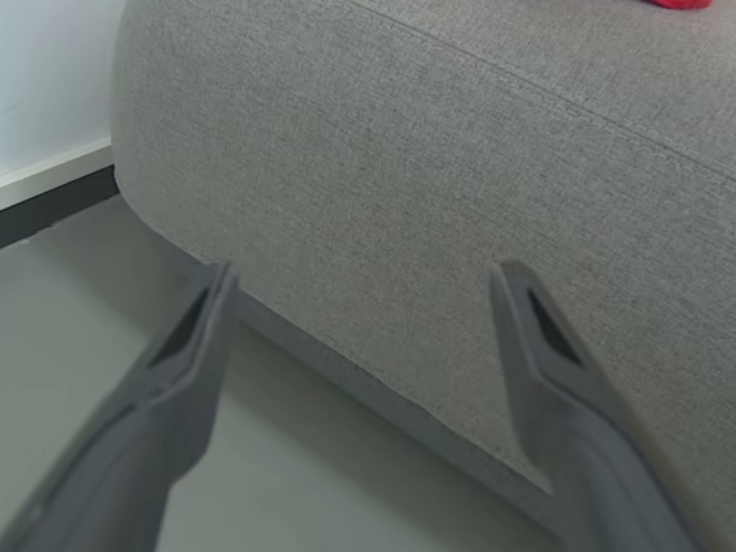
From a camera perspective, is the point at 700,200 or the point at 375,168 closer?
the point at 700,200

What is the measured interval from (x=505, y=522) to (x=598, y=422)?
446mm

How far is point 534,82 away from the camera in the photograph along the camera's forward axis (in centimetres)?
31.7

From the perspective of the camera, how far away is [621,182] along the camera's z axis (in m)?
0.302

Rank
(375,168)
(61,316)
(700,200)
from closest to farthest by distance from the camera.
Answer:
(700,200), (375,168), (61,316)

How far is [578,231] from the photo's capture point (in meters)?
0.311

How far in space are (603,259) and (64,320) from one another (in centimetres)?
42.9

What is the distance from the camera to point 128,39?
41.1 cm

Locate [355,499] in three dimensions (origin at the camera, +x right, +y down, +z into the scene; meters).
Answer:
(-0.008, 0.167, 0.475)

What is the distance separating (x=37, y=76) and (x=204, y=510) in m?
0.374

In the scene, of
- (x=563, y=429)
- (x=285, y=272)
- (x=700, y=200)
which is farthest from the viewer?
(x=285, y=272)

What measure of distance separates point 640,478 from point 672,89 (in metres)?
0.290

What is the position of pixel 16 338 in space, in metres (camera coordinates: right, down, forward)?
(-0.280, 0.050, 0.498)

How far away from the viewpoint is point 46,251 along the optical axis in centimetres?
57.1

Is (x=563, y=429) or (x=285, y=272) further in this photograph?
(x=285, y=272)

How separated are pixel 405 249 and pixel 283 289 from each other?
0.104 meters

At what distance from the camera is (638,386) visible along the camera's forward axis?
0.321 m

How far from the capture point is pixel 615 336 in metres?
0.317

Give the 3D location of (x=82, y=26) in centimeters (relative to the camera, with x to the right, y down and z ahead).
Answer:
(-24.1, -21.2, 52.1)

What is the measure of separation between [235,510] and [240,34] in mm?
319

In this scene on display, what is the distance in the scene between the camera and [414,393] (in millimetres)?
407

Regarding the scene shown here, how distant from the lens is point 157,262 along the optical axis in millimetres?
590
